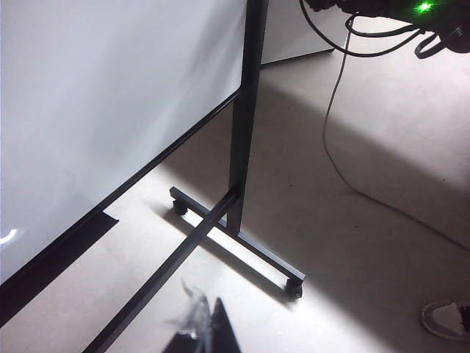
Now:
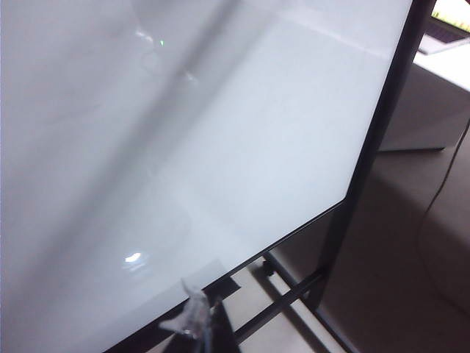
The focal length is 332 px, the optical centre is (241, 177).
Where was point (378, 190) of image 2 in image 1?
[279, 102]
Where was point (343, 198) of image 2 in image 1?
[238, 86]
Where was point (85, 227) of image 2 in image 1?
out of view
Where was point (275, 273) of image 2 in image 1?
[188, 209]
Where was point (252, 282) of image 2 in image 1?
[164, 226]
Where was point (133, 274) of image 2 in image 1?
out of view
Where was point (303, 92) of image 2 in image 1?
out of view
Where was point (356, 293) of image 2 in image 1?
[275, 208]
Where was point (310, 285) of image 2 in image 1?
[224, 208]
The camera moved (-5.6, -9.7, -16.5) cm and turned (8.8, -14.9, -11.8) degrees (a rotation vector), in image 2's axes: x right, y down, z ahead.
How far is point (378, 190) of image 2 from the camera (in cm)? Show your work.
In image 1: (279, 102)
Lens distortion: small
Corrected for the turn = (279, 102) rotated by (-8.8, 14.9, 11.8) degrees = (379, 170)
Shift in y = 170 - 190 = -20 px
Pixels from centre = 170 - 177 = -7 px
Depth = (focal length * move down - pixels from centre * move ahead) / shift = (332 * (-9.7) - (-7) * (-16.5)) / (-20) = (-3220.4 - 115.5) / (-20) = -3335.9 / (-20) = 166.8 cm
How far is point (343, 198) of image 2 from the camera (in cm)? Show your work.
In image 1: (238, 86)
Lens distortion: small
Corrected for the turn = (238, 86) rotated by (-8.8, 14.9, 11.8) degrees = (338, 147)
Shift in y = 147 - 198 = -51 px
Pixels from centre = 147 - 177 = -30 px
Depth = (focal length * move down - pixels from centre * move ahead) / shift = (332 * (-9.7) - (-30) * (-16.5)) / (-51) = (-3220.4 - 495) / (-51) = -3715.4 / (-51) = 72.9 cm
